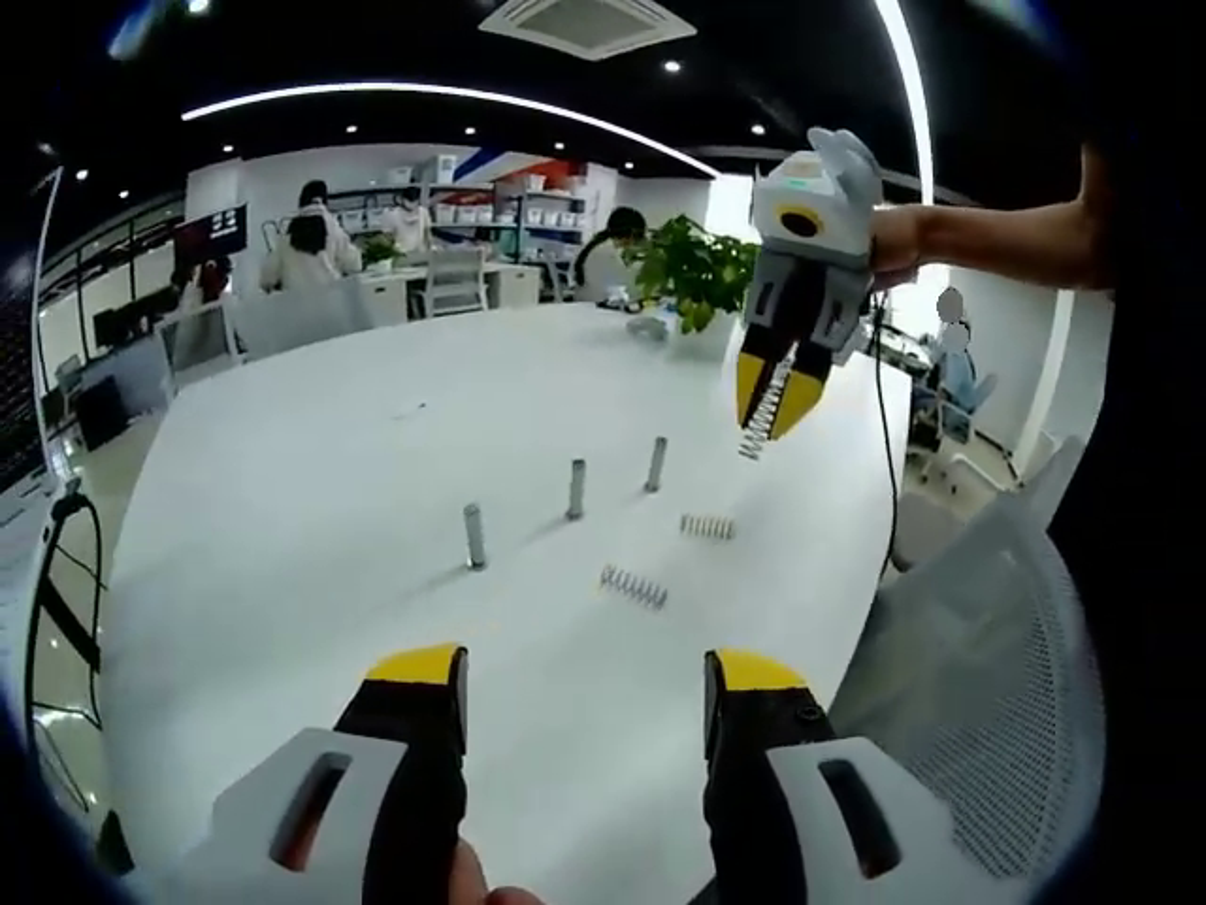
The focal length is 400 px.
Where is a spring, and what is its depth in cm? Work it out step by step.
Pixel: (647, 592)
Edges: (602, 571), (663, 600)
Apparent size = √((663 - 602)² + (600 - 571)²) = 68 px
True size ≈ 5.4 cm
Distance = focal length · true size / apparent size = 400 · 5.4 / 68 = 31.8 cm
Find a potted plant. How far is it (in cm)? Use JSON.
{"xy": [698, 268], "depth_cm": 76.5}
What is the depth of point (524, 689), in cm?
21.8
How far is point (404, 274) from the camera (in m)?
2.620
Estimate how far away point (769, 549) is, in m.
0.349
